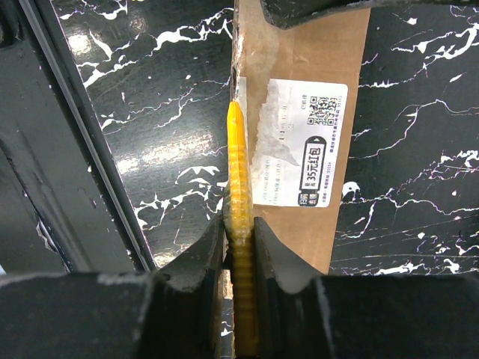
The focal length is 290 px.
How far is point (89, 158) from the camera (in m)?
0.249
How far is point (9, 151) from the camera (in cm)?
24.1
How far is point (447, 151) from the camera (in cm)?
25.5
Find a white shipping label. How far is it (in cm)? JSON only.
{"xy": [301, 114], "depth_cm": 16.8}
